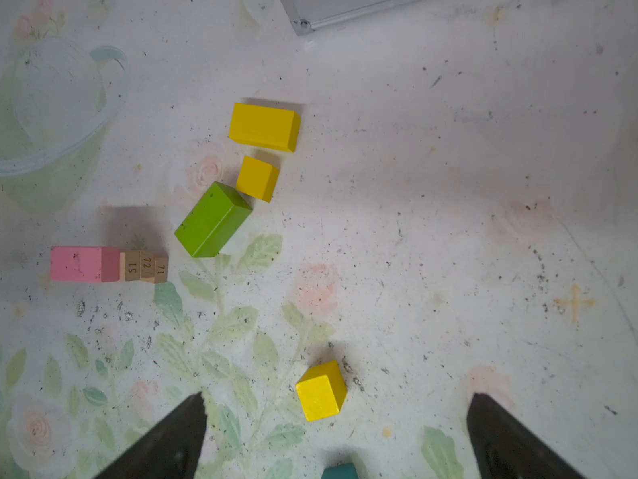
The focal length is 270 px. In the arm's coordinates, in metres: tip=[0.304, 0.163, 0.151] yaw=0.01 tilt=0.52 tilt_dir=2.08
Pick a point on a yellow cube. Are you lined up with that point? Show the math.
Yellow cube: at (256, 178)
Spot straight below the gripper: (378, 316)
Offset right in the picture ≈ -0.106 m
Offset up in the picture ≈ 0.112 m
Picture right, in the arm's axes = (cos(yaw), sin(yaw)) = (cos(0.01), sin(0.01)) = (1.000, 0.010)
Picture up, in the arm's axes = (-sin(yaw), cos(yaw)) = (-0.010, 1.000)
Move = offset right * picture right + offset up * picture up = -0.106 * (1.000, 0.010) + 0.112 * (-0.010, 1.000) = (-0.107, 0.111) m
Goal = tip + move = (0.304, 0.163) + (-0.107, 0.111) = (0.197, 0.274) m
Length of the move = sqrt((-0.107)^2 + 0.111^2) = 0.154 m
Lined up (within 0.02 m)? 0.154 >= 0.02, so no
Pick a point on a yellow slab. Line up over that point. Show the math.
Yellow slab: at (263, 127)
Spot straight below the gripper: (378, 316)
Offset right in the picture ≈ -0.099 m
Offset up in the picture ≈ 0.154 m
Picture right, in the arm's axes = (cos(yaw), sin(yaw)) = (cos(0.01), sin(0.01)) = (1.000, 0.010)
Picture up, in the arm's axes = (-sin(yaw), cos(yaw)) = (-0.010, 1.000)
Move = offset right * picture right + offset up * picture up = -0.099 * (1.000, 0.010) + 0.154 * (-0.010, 1.000) = (-0.101, 0.153) m
Goal = tip + move = (0.304, 0.163) + (-0.101, 0.153) = (0.203, 0.316) m
Length of the move = sqrt((-0.101)^2 + 0.153^2) = 0.183 m
Lined up before the move (within 0.02 m)? 0.183 >= 0.02, so no
